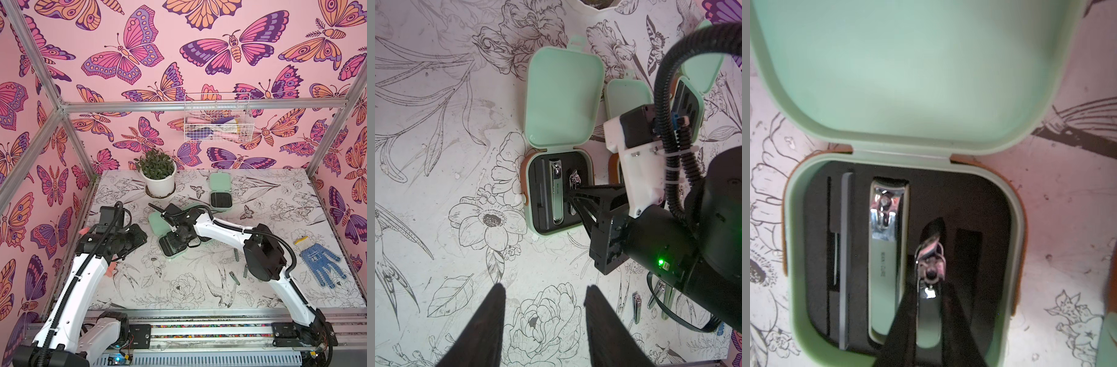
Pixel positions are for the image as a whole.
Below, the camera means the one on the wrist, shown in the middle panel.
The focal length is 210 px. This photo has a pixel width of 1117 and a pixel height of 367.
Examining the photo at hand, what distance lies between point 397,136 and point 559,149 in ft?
0.60

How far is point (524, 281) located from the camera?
11.18 inches

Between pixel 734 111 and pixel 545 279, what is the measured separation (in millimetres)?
634

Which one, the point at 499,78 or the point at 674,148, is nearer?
the point at 674,148

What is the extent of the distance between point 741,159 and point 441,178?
25.9 cm

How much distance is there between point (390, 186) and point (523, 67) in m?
0.20

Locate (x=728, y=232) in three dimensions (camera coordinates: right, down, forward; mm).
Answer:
(91, 25, 117)

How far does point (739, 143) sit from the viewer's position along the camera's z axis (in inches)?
23.20

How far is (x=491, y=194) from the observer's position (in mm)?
254

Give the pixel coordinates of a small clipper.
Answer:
(574, 181)

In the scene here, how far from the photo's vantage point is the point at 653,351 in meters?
0.44

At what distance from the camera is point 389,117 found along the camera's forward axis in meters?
0.20

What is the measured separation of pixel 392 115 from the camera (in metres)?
0.20

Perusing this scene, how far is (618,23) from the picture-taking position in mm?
344

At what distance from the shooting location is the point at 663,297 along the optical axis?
0.45 metres

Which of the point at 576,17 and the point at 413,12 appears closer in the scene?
the point at 413,12

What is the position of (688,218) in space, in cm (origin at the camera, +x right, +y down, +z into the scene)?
(9.9, 2.5, 16.3)

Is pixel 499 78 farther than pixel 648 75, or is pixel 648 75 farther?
pixel 648 75

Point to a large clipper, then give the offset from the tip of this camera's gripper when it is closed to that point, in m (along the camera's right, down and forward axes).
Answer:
[557,193], offset (0.003, -0.036, 0.190)
